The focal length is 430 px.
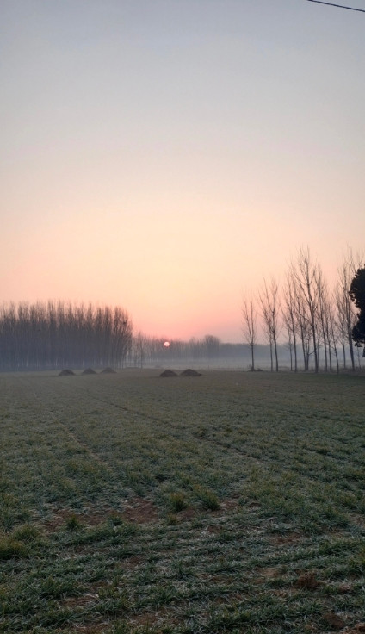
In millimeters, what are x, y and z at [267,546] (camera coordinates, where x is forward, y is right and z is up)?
(4969, 969, -2622)

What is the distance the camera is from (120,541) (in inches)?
208

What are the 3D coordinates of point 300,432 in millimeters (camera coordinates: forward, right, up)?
(11898, 3239, -3169)

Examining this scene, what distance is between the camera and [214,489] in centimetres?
721

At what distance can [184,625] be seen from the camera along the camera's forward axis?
3539 mm

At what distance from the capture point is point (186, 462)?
29.3 ft

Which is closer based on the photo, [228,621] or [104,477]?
[228,621]

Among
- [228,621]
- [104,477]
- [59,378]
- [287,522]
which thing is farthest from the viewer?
[59,378]

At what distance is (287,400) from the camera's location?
63.7 ft

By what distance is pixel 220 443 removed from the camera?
10.8m

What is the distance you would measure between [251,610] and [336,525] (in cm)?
234

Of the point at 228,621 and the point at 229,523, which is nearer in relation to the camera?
the point at 228,621

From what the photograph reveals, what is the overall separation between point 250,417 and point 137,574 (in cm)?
1085

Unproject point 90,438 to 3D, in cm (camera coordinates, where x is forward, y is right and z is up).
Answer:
(1178, -248, -330)

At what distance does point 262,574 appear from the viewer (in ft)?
14.1

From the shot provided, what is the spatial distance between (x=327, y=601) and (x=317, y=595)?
105 millimetres

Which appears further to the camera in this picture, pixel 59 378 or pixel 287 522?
pixel 59 378

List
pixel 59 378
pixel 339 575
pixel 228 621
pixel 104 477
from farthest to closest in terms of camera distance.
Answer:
pixel 59 378
pixel 104 477
pixel 339 575
pixel 228 621

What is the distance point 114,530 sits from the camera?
5.57m

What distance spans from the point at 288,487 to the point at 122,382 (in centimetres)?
3005

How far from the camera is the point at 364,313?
117 feet

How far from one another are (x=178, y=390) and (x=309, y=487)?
1975 centimetres

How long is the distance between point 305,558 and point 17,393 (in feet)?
89.7
